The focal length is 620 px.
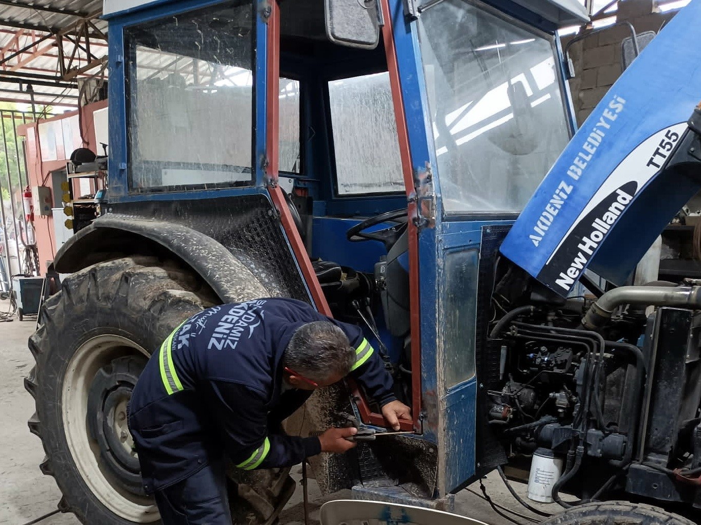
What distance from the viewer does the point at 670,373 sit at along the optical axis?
71.4 inches

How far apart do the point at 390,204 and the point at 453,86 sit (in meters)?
1.19

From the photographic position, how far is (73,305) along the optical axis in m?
2.56

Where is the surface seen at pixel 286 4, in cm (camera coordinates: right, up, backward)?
(-30, 119, -285)

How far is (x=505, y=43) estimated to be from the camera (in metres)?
2.46

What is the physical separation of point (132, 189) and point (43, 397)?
100 centimetres

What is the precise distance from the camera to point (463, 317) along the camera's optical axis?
2.05m

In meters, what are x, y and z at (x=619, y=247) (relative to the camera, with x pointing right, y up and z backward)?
(0.94, 0.05, -2.15)

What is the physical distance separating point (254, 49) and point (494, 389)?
1.47 metres

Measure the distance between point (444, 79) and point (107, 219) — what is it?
1536 millimetres

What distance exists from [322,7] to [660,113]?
1.70 m

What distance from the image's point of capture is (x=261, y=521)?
222 cm

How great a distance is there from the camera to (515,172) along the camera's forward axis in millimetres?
2413

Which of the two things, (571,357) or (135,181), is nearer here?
(571,357)

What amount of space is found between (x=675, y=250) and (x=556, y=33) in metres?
4.03

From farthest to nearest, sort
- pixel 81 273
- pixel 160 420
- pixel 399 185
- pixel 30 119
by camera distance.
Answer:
pixel 30 119 > pixel 399 185 > pixel 81 273 > pixel 160 420

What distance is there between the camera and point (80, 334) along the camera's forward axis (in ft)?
8.41

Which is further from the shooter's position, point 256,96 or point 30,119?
point 30,119

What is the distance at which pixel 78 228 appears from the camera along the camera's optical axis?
7.05 m

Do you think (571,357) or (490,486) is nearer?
(571,357)

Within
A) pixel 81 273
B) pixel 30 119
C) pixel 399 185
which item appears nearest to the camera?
pixel 81 273

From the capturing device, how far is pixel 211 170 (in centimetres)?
241

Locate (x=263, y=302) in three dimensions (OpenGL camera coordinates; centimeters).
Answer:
(-28, -13, -198)
